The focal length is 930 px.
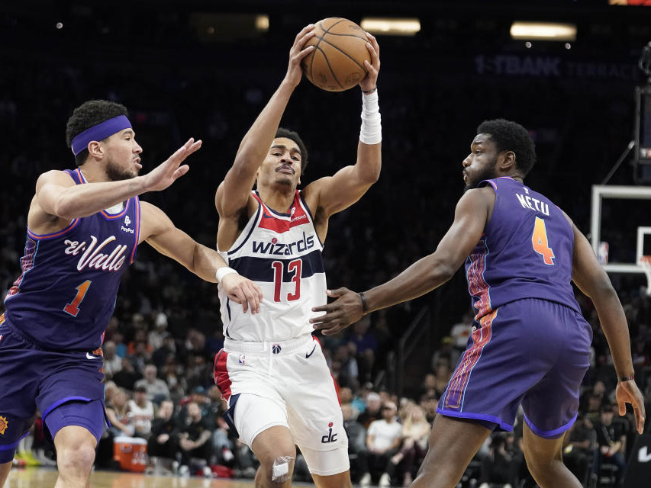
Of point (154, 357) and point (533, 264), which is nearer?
point (533, 264)

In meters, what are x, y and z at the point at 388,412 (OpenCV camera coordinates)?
(0.83, 2.22, 12.31)

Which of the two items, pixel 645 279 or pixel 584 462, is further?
pixel 645 279

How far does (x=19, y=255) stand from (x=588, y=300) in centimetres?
1113

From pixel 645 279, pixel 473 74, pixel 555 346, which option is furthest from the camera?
pixel 473 74

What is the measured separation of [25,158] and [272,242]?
671 inches

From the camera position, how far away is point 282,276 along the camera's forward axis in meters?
5.29

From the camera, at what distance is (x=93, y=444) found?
4.46 meters

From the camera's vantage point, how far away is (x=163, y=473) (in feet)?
40.6

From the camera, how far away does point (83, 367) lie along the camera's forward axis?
4787 millimetres

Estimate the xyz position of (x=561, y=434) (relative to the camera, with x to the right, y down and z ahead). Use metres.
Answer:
(1.20, 0.97, 4.78)

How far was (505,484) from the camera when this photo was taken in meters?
11.7

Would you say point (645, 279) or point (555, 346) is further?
point (645, 279)

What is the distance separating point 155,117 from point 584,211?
10.6m

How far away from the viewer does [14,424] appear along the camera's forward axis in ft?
15.4

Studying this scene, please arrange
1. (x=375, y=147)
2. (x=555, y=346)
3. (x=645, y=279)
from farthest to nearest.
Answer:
(x=645, y=279), (x=375, y=147), (x=555, y=346)

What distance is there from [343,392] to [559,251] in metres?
8.45

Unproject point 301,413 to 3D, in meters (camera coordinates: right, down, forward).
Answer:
(-0.14, 0.94, 5.19)

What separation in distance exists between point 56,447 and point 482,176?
2.56 metres

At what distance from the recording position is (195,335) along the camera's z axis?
15641mm

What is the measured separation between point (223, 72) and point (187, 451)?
13.5m

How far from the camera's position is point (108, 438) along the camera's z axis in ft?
41.2

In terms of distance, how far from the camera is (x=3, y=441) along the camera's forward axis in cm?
468
